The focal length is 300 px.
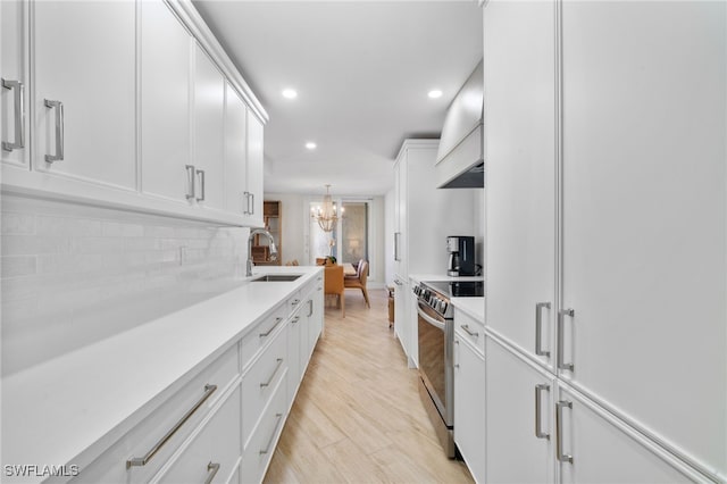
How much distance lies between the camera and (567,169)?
81 cm

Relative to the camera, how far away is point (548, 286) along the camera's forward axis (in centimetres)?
88

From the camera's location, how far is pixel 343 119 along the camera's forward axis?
2986 mm

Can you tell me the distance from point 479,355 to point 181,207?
1502mm

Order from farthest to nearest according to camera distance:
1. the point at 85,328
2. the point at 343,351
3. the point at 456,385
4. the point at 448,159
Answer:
the point at 343,351 → the point at 448,159 → the point at 456,385 → the point at 85,328

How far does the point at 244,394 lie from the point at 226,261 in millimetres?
1218

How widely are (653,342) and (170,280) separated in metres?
1.77

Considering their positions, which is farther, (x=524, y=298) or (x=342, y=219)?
(x=342, y=219)

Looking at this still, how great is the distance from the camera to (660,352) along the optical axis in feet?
1.81

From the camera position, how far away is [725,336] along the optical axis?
1.49ft

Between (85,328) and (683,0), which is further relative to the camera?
(85,328)

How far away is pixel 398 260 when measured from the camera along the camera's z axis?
144 inches

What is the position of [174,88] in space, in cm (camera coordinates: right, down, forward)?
(-81, -66, 126)

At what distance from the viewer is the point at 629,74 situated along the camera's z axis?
0.62 metres

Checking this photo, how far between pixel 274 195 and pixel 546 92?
7851 millimetres

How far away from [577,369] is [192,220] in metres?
1.80

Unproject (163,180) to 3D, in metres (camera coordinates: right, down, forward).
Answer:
(-0.80, -0.25, 1.18)

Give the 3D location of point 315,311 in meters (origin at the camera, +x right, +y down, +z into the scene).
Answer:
(-0.52, 0.75, 3.16)

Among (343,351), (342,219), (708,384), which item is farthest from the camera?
(342,219)

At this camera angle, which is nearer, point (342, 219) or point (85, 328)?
point (85, 328)

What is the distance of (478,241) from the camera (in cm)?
294

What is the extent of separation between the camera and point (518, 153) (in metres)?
1.06

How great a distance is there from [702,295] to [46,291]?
1568mm
